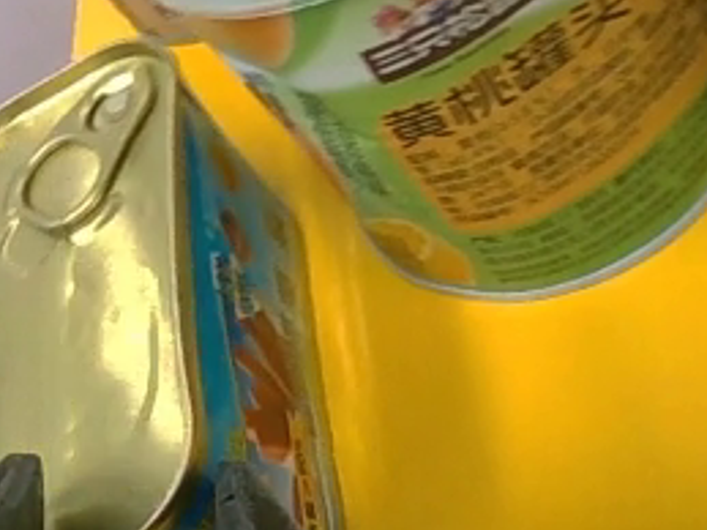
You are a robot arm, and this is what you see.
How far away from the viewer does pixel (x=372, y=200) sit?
Approximately 173 millimeters.
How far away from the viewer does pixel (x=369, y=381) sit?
Approximately 193 millimeters.
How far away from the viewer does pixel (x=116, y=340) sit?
Approximately 154 millimeters.
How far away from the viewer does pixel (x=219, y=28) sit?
Approximately 142 millimeters.
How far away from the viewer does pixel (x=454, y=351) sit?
Approximately 189 millimeters.
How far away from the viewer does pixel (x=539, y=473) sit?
Approximately 170 millimeters.
